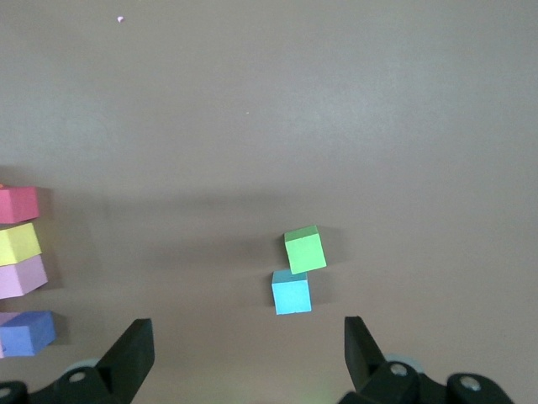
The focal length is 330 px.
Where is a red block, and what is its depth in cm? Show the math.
Position in the image: (18, 199)
Edge pixels: (19, 187), (19, 221)
Apparent size = 221 - 187 = 34 px
True size ≈ 6.2 cm
Depth = focal length × true size / apparent size = 330 × 6.2 / 34 = 60.2 cm
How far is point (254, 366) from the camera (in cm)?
65.1
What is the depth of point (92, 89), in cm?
57.4
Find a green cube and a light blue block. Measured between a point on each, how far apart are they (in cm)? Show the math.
Green cube: pixel (303, 241), depth ≈ 53.9 cm
Light blue block: pixel (290, 288), depth ≈ 56.0 cm
Gap across the image ≈ 8.5 cm
Depth gap = 56.0 - 53.9 = 2.1 cm
Straight-line distance = √(gap across the image² + depth gap²) = √(8.5² + 2.1²) = 8.8 cm
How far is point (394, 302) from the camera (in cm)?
60.9
